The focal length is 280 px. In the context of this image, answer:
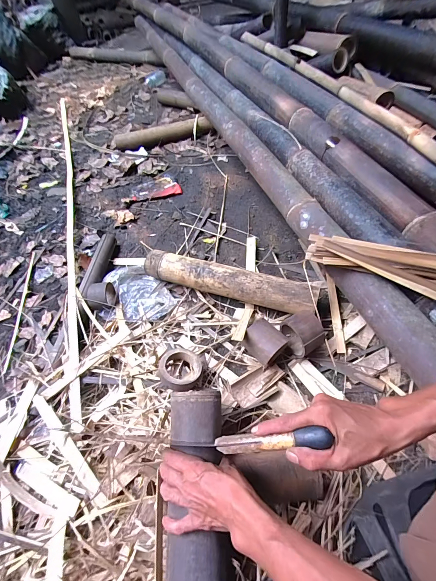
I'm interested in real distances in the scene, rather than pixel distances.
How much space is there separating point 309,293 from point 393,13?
3.918 feet

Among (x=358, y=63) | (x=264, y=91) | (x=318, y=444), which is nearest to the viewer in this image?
(x=318, y=444)

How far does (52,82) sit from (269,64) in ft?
4.819

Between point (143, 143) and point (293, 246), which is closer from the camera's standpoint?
point (293, 246)

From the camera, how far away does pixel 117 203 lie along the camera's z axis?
39.00 inches

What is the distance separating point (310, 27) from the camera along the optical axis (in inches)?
49.66

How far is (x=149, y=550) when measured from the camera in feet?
1.432

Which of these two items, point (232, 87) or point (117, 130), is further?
point (117, 130)

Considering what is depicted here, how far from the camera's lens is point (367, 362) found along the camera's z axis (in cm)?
59.0

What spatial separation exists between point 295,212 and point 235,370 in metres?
0.410

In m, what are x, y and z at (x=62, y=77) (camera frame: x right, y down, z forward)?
(-1.026, -1.404, 1.850)

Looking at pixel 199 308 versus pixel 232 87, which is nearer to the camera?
pixel 199 308

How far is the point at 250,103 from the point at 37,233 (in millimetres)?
881

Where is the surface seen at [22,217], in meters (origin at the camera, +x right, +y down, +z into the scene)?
(-0.700, -0.261, 1.004)

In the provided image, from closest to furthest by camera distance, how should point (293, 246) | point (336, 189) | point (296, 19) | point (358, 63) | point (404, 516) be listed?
point (404, 516), point (336, 189), point (293, 246), point (358, 63), point (296, 19)

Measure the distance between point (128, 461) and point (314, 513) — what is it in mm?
322

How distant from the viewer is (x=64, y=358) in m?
0.613

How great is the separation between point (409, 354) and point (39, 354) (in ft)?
2.615

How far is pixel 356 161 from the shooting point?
0.730 m

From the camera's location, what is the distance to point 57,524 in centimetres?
46.3

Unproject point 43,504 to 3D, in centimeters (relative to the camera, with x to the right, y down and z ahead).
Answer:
(-30.2, 37.2, 48.7)

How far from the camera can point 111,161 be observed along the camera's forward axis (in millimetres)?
1129

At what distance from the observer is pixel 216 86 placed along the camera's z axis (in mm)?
1191
